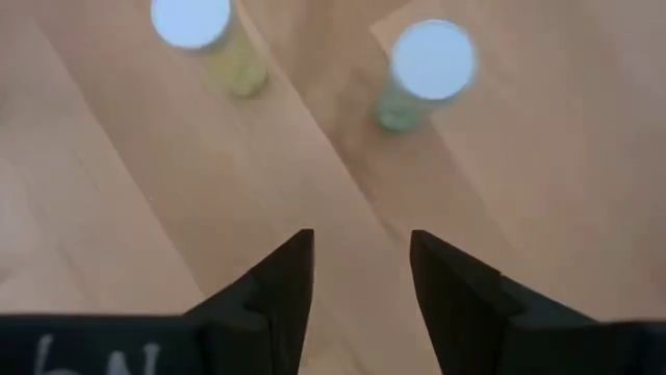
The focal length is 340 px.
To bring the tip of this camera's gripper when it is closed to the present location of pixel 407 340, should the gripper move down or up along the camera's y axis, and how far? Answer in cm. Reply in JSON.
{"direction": "down", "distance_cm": 5.4}

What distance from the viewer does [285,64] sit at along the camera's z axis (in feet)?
0.56

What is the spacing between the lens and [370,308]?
16.2 centimetres

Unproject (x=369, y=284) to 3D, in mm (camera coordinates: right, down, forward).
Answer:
(18, 47, 163)

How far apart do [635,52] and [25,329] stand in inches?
9.44

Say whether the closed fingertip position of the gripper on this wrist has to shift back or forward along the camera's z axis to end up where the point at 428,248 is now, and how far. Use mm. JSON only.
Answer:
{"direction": "back", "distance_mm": 21}

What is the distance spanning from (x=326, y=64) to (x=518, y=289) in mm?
139

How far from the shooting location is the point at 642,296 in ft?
0.52

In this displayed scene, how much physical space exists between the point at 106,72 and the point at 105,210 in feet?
0.24

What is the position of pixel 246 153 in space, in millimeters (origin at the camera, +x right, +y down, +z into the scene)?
(-44, -17, 169)

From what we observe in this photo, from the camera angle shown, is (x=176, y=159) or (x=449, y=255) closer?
(x=449, y=255)

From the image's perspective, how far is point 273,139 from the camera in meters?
0.17

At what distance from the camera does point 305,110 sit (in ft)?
0.56

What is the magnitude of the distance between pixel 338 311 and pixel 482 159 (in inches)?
4.03

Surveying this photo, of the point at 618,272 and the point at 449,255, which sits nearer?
the point at 449,255

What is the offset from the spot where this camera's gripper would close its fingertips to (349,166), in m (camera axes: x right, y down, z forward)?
(-0.003, -0.029, 0.058)

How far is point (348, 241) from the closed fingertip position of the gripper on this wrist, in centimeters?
5.6

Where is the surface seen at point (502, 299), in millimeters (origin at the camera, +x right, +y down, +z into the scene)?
(31, 21, 62)

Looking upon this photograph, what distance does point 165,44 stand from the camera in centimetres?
17.3

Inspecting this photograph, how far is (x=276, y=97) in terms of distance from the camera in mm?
170

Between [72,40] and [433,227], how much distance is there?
0.689 feet

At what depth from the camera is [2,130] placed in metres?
0.17

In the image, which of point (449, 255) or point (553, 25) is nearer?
point (449, 255)

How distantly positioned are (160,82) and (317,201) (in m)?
0.10

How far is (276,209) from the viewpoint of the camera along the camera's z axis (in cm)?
16.7
